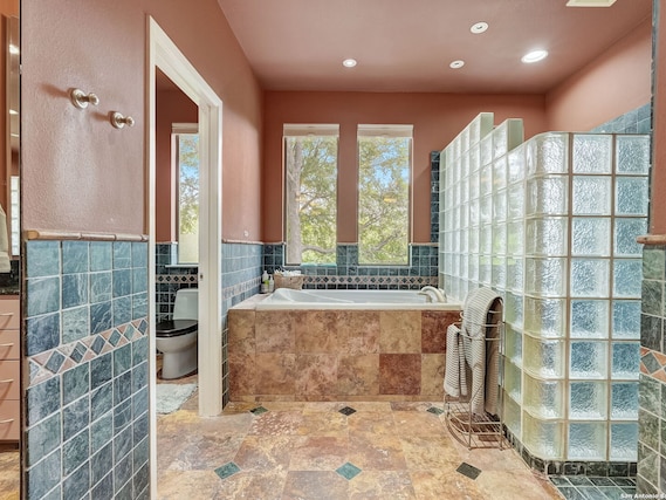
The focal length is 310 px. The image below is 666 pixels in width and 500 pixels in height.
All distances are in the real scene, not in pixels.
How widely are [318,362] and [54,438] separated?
1553 millimetres

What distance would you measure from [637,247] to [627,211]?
184 mm

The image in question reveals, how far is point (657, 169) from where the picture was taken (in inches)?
35.8

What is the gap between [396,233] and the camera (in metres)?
3.32

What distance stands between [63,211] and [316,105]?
2750 millimetres

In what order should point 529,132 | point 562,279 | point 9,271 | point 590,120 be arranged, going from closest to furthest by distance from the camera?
1. point 9,271
2. point 562,279
3. point 590,120
4. point 529,132

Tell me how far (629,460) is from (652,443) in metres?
0.91

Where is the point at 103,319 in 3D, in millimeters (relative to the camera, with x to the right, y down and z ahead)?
(-783, 237, 1113)

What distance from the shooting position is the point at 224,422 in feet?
6.74

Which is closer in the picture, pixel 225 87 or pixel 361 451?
pixel 361 451

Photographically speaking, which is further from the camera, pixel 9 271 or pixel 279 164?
pixel 279 164

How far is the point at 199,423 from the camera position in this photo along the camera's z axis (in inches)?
80.5

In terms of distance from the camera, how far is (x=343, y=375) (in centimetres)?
229

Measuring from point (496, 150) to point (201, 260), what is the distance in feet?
6.70

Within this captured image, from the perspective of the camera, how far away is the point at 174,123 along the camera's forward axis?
10.5 feet

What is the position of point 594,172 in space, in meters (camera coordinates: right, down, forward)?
(1.29, -0.38, 1.50)

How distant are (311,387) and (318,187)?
1966 millimetres

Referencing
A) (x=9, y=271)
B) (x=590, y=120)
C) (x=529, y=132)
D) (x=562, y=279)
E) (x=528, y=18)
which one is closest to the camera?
(x=9, y=271)

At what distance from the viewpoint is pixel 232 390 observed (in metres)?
2.29

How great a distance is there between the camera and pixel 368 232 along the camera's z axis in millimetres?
3332

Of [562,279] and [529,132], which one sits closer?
[562,279]

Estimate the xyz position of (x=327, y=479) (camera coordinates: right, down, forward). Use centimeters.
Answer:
(-2, 112, 154)

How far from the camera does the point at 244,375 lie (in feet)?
7.55
